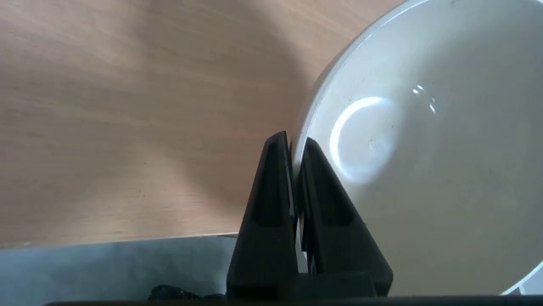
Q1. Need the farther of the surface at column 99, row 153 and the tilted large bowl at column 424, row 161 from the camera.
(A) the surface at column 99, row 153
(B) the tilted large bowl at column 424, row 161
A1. (B) the tilted large bowl at column 424, row 161

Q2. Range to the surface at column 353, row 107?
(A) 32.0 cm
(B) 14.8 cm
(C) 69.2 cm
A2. (B) 14.8 cm

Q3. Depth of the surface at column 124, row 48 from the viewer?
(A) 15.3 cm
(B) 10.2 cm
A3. (A) 15.3 cm

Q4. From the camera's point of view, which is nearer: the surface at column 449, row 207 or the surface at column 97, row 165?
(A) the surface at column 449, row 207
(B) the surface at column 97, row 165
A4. (B) the surface at column 97, row 165

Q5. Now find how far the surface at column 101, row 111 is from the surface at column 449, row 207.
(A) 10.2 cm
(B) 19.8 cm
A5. (B) 19.8 cm

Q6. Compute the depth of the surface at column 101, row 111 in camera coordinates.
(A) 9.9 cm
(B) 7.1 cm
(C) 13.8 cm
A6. (C) 13.8 cm

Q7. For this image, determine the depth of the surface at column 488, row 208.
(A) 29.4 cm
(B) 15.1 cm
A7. (B) 15.1 cm

